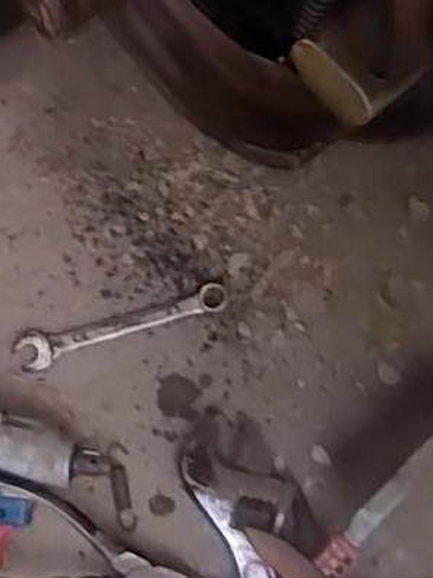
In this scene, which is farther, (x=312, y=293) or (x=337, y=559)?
(x=312, y=293)

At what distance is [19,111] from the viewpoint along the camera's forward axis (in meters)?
0.617

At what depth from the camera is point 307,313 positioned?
58.5cm

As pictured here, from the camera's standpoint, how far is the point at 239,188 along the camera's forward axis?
1.979ft

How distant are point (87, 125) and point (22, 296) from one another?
5.19 inches

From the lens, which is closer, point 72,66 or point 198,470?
point 198,470

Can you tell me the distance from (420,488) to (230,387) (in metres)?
0.137

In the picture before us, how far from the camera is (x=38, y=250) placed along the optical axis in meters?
0.591

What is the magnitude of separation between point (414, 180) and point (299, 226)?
0.092 metres

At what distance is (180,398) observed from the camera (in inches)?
22.31

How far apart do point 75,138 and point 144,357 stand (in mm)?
166

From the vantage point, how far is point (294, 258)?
59.2 centimetres

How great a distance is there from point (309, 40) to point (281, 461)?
1.253ft

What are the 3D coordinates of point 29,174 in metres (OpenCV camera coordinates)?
(-0.132, -0.081, 0.604)

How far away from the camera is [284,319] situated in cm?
58.4

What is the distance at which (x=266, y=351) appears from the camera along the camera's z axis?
22.73 inches

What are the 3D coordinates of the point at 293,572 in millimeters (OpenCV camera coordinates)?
(45, 168, 506)

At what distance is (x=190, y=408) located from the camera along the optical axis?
1.850ft

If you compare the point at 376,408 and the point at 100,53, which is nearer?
the point at 376,408

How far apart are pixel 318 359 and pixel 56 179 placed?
22.2 cm

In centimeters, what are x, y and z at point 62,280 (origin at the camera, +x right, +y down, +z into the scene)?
(-10.6, -0.6, 58.7)
